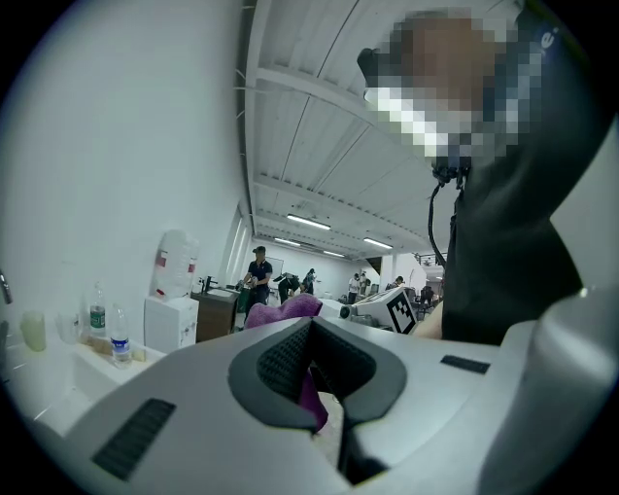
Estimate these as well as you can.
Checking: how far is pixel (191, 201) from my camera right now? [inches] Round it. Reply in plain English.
Looking through the camera, pixel (191, 201) is about 43 inches away.
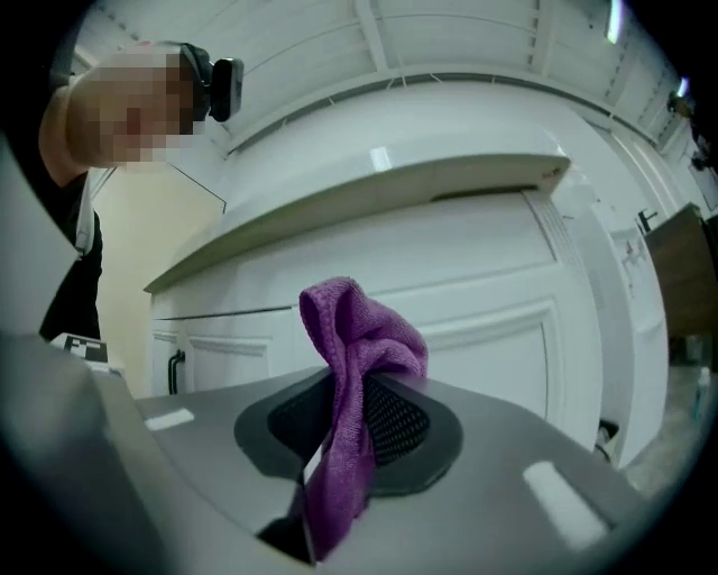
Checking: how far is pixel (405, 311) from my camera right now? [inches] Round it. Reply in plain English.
Looking through the camera, pixel (405, 311) is about 6 inches away.
